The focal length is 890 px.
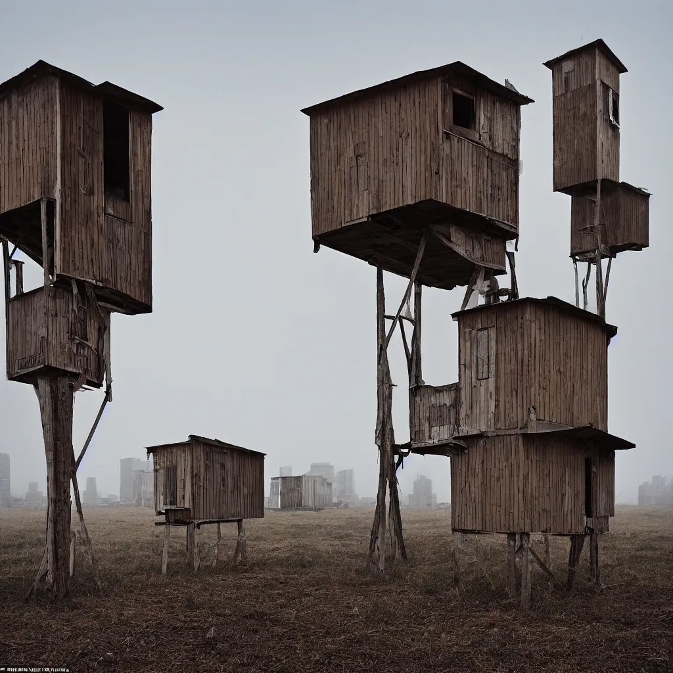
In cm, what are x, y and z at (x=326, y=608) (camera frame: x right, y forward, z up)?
(-25, 2219, -674)

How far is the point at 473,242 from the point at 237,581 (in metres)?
12.2

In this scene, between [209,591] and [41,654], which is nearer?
[41,654]

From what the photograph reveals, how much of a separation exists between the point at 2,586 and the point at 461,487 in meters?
12.5

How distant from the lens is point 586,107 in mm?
30156

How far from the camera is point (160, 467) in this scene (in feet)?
97.9

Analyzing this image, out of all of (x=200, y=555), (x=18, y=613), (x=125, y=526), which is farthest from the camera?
(x=125, y=526)

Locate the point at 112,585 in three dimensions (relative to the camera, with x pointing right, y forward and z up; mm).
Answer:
(-6124, 24484, -6826)

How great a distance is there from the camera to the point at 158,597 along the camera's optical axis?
2323cm

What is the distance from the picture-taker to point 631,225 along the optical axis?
3153 centimetres

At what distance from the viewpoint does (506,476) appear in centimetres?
2231

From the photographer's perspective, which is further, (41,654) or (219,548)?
(219,548)

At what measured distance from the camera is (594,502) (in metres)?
23.6

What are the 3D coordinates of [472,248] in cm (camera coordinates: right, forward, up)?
(401, 2631, 260)

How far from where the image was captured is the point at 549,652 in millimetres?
17766

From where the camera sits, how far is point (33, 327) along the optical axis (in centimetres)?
2359

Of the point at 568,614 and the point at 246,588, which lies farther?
the point at 246,588

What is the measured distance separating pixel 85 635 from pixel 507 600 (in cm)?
1023

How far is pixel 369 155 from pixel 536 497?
36.5 feet

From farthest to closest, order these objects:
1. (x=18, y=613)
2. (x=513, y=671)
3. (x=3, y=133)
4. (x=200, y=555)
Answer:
(x=200, y=555) → (x=3, y=133) → (x=18, y=613) → (x=513, y=671)

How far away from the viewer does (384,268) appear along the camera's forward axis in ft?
99.0

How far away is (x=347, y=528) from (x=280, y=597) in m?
24.1

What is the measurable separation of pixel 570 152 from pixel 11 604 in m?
22.3
